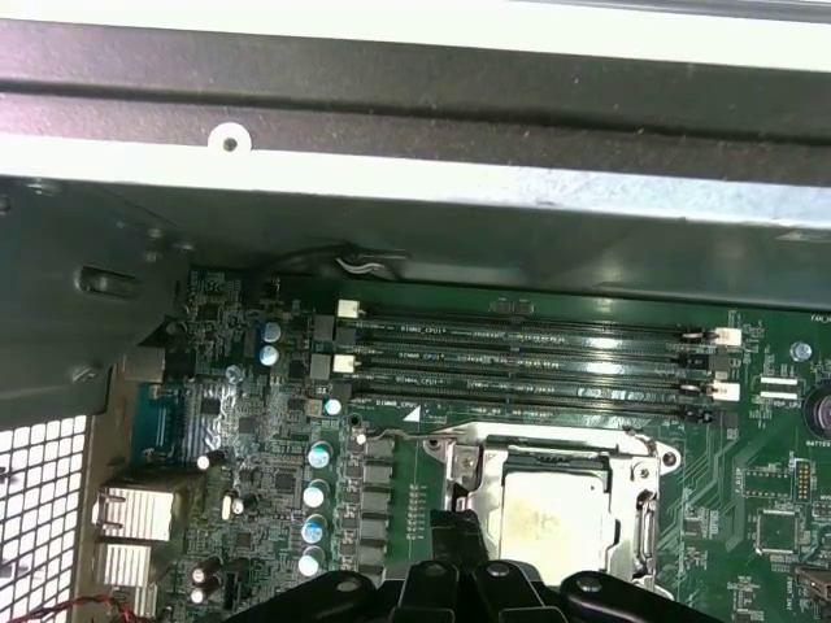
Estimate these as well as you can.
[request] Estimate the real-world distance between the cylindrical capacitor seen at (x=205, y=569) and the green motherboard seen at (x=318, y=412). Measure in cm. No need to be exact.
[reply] 7
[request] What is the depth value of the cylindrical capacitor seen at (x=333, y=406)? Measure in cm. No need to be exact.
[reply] 20
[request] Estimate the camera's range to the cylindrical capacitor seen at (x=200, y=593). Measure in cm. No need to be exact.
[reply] 19
